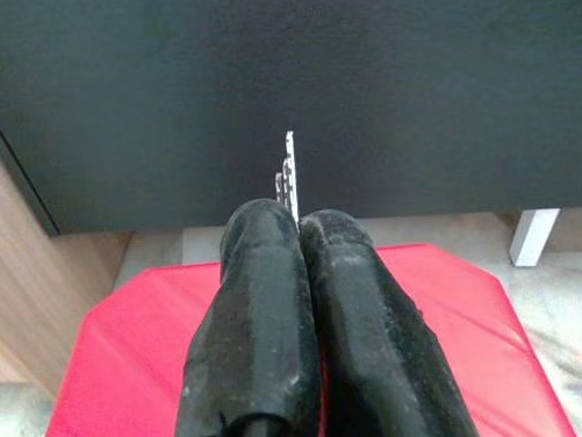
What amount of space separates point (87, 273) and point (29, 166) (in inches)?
11.89

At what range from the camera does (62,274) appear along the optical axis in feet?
2.426

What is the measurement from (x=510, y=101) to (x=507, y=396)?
1.240ft

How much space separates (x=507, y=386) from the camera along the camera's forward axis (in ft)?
0.765

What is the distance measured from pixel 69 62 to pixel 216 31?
0.522 ft

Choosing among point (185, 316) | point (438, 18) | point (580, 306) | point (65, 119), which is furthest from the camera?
point (580, 306)

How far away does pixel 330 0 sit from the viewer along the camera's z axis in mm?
442

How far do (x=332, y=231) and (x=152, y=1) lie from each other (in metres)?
0.440

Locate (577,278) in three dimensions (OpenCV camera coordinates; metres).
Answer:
(0.501, 0.105, 0.814)

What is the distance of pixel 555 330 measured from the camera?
0.743 metres

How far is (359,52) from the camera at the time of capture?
1.562ft

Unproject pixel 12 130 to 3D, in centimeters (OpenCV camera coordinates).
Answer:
(-32.1, -10.1, 53.3)

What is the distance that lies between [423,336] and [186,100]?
0.494 m

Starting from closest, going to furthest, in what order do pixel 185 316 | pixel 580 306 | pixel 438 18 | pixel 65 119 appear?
1. pixel 185 316
2. pixel 438 18
3. pixel 65 119
4. pixel 580 306

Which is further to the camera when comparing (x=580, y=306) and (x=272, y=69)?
(x=580, y=306)

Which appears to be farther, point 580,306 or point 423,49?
point 580,306

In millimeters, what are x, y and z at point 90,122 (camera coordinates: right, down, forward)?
(-229, -109, 529)

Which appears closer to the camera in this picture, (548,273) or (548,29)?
(548,29)

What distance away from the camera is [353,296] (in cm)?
6.3

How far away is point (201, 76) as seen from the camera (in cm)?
49.4

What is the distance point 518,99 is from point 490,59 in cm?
6.3

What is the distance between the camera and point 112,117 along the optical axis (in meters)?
0.527

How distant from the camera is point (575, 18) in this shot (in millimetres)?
451
